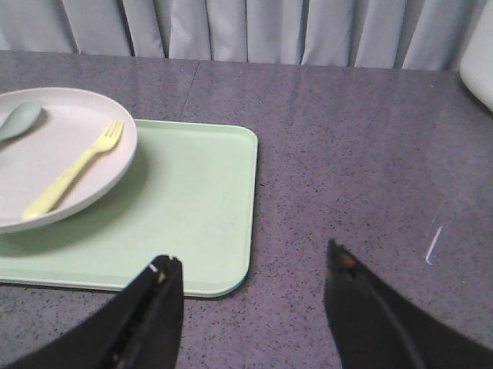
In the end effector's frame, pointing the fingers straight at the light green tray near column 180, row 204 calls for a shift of 7.5 cm to the left and 10.4 cm down.
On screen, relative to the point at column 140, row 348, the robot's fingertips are higher.
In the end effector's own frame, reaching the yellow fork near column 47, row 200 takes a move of 21.5 cm to the left, 9.7 cm down and 27.4 cm forward.
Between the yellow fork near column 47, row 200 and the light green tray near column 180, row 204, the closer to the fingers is the light green tray.
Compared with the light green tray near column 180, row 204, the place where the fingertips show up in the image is lower.
